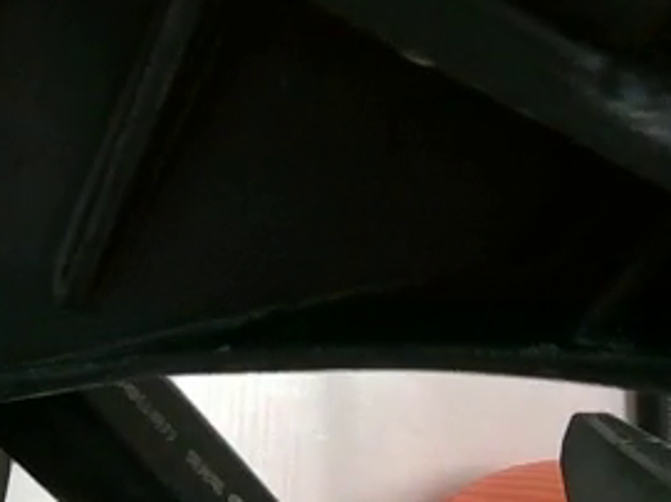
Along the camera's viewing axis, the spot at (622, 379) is 8 centimetres out.
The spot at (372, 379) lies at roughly 34 centimetres from the camera.
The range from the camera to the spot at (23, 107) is 8 centimetres.
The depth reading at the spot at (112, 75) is 8 centimetres.
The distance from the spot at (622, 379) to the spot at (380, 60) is 3 centimetres.
